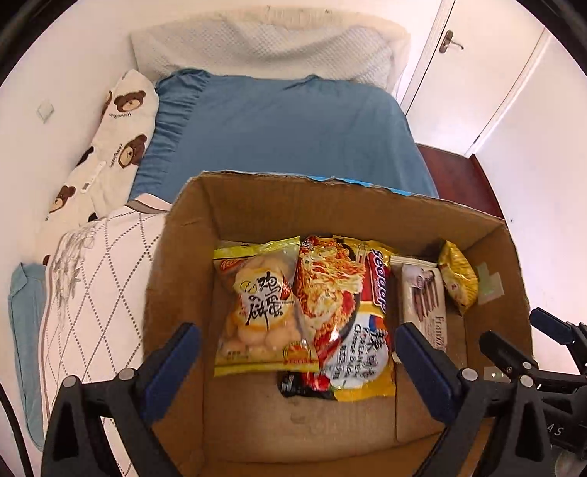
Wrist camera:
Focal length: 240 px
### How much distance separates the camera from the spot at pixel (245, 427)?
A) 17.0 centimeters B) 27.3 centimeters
A

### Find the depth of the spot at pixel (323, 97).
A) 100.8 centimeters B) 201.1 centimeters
A

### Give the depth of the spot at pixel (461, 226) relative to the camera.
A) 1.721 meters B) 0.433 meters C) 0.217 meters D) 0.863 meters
C

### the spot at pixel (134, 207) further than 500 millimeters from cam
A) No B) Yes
A

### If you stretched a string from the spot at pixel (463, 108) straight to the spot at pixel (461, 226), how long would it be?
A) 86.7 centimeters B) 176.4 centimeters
B

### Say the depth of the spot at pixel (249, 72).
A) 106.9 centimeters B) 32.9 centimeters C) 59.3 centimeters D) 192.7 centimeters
A

